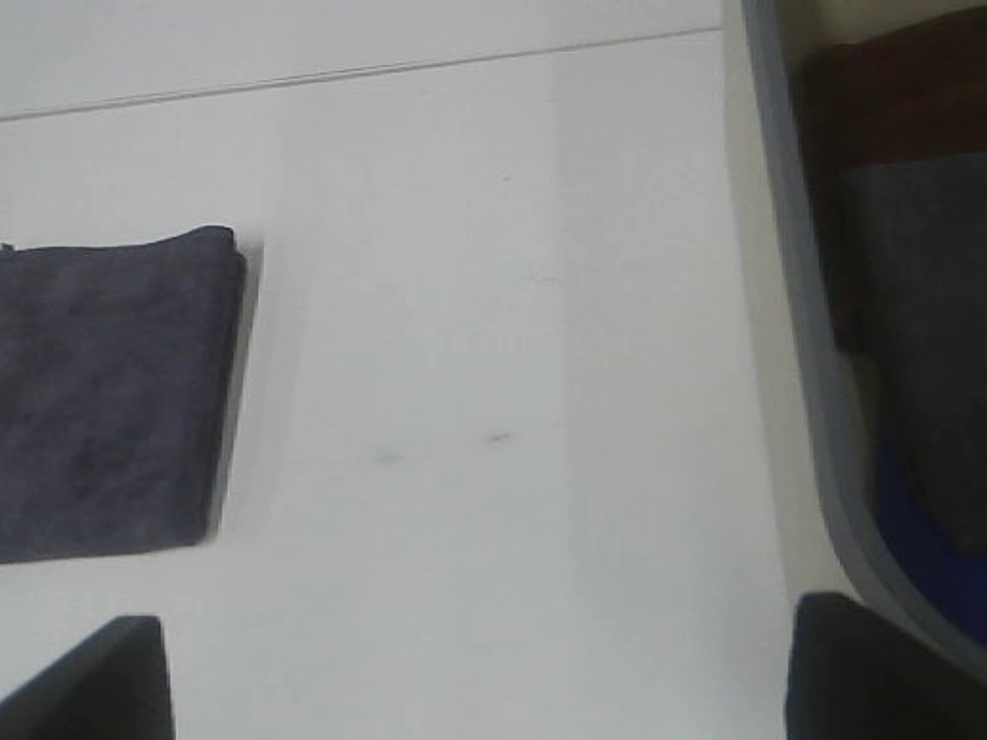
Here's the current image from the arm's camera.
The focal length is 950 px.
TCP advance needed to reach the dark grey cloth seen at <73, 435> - 13.6 inches
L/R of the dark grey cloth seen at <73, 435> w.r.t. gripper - Left
